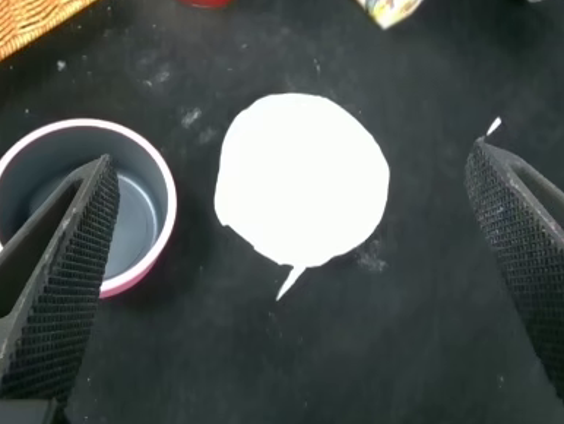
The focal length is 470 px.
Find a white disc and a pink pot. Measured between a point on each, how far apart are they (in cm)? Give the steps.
White disc: pixel (304, 183), depth ~ 27.6 cm
Pink pot: pixel (138, 224), depth ~ 27.8 cm
Offset across the image ~ 10.1 cm
Depth offset = 27.8 - 27.6 = 0.2 cm
Total distance = sqrt(offset across the image**2 + depth offset**2) = sqrt(10.1**2 + 0.2**2) = 10.1 cm
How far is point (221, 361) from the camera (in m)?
0.26
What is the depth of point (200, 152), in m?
0.30
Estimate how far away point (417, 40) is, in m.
0.38
